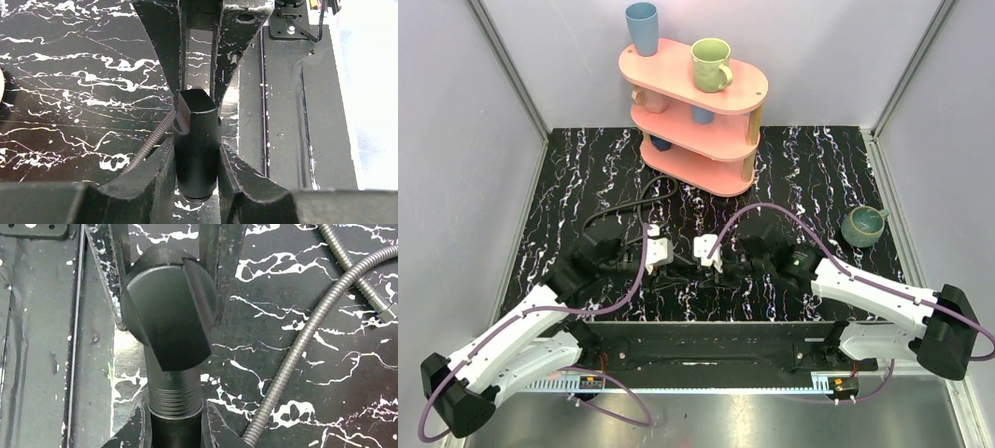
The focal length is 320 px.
Query: How far is the knurled black nut at (176, 441) laterally from where the fingertips are?
Result: 0.2 centimetres to the left
Query: Estimate depth: the knurled black nut at (176, 441).
[A] 16.9 centimetres
[B] 24.0 centimetres
[C] 11.9 centimetres
Result: [C]
